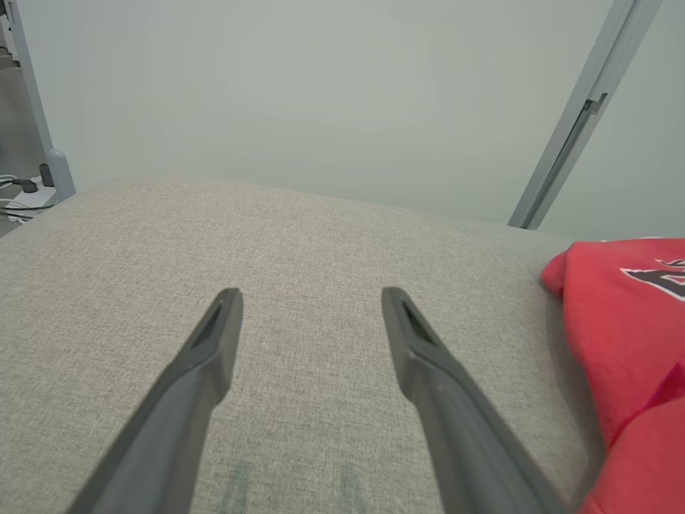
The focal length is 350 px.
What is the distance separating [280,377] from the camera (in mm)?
192

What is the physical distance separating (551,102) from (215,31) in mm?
561

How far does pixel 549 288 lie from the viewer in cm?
29.8

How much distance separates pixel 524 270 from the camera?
0.323 meters

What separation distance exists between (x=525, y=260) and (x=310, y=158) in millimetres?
442

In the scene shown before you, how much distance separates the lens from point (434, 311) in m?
0.254

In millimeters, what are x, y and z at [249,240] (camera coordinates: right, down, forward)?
(-80, -14, 299)

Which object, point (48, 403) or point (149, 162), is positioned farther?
point (149, 162)

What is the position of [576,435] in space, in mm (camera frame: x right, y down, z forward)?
(122, 93, 191)

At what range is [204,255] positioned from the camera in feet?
0.893

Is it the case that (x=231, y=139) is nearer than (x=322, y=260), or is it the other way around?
(x=322, y=260)

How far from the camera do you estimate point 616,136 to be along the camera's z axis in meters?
0.613

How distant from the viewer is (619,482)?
14.4cm

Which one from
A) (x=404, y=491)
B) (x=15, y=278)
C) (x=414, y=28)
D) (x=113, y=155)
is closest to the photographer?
(x=404, y=491)

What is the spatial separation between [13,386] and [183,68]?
0.582 metres

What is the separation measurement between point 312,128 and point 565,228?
0.530 metres

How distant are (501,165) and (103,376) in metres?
0.671

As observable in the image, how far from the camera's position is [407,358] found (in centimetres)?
8.2

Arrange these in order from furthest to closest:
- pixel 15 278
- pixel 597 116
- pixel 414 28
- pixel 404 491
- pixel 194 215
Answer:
pixel 597 116
pixel 414 28
pixel 194 215
pixel 15 278
pixel 404 491

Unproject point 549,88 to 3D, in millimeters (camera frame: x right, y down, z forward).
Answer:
(335, -271, 579)

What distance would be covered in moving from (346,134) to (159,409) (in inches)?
24.71

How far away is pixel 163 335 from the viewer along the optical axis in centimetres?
20.3
